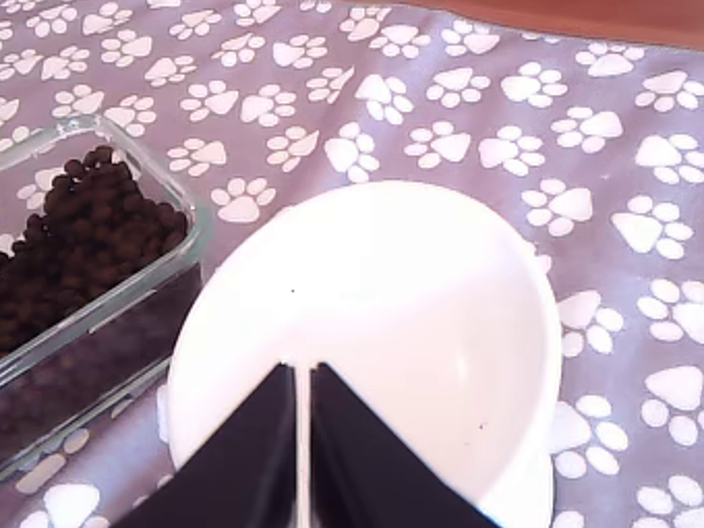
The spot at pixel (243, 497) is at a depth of 0.093 metres.
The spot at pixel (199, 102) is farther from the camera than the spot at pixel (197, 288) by 0.135 metres.
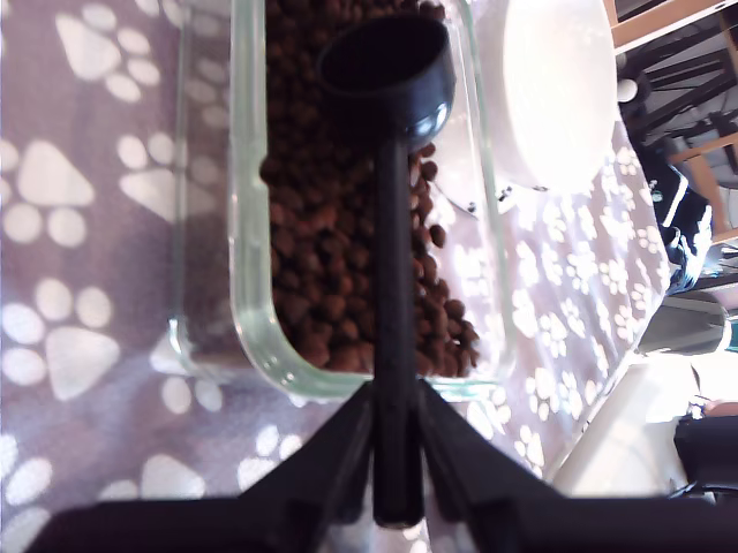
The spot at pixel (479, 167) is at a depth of 0.219 metres.
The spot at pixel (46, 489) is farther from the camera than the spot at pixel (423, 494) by 0.028 metres.
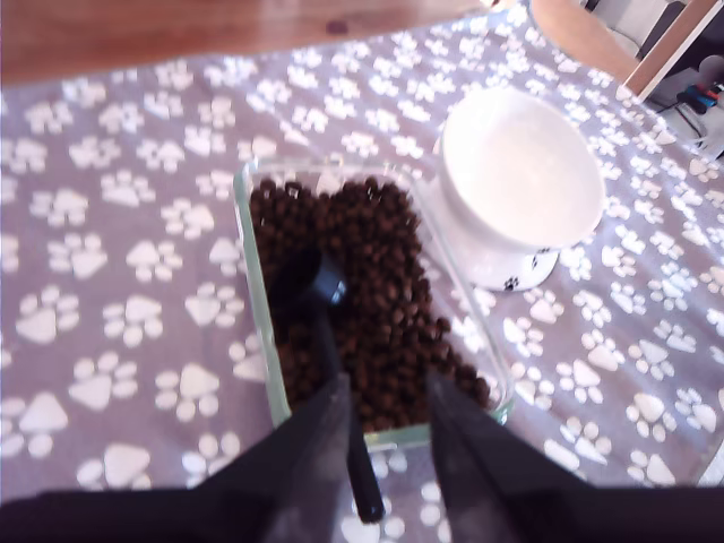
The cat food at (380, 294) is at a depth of 0.290 metres.
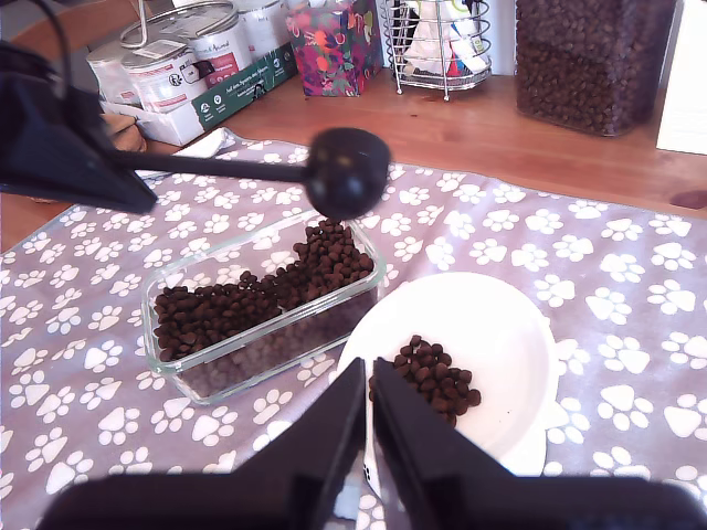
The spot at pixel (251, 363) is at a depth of 0.369 metres.
